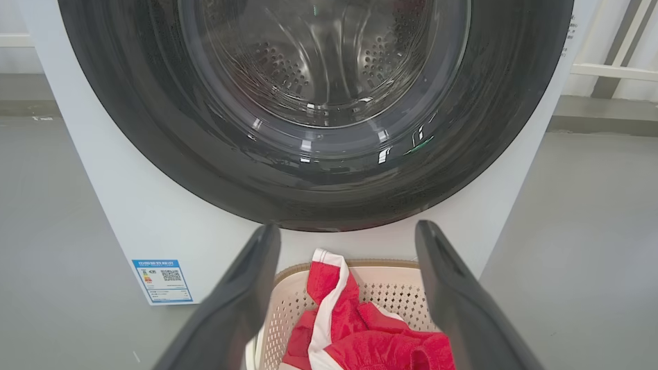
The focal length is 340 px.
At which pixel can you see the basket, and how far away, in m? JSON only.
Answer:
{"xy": [387, 277], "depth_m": 0.554}

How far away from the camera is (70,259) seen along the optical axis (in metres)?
0.67

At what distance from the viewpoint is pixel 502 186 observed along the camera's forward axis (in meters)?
0.48

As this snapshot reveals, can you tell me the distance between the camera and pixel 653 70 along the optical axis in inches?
47.78

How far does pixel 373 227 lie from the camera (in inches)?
19.65

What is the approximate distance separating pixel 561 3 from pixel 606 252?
81.5 centimetres

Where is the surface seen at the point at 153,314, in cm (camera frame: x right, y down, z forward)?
(-30.2, 22.4, 59.1)

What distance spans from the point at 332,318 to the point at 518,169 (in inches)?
13.93

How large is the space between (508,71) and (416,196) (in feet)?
0.65

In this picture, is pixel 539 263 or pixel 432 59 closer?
pixel 432 59

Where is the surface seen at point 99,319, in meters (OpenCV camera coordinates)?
(-0.384, 0.226, 0.577)

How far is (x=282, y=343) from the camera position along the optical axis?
0.52 meters

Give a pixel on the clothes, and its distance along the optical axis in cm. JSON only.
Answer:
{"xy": [373, 361], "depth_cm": 45.4}

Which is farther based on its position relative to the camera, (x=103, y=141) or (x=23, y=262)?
(x=23, y=262)

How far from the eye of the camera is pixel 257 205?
47.4 cm

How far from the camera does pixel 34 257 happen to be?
0.66 m

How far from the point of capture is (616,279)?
75.1 cm

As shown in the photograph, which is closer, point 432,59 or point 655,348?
point 432,59

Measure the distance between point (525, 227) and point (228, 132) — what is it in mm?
824
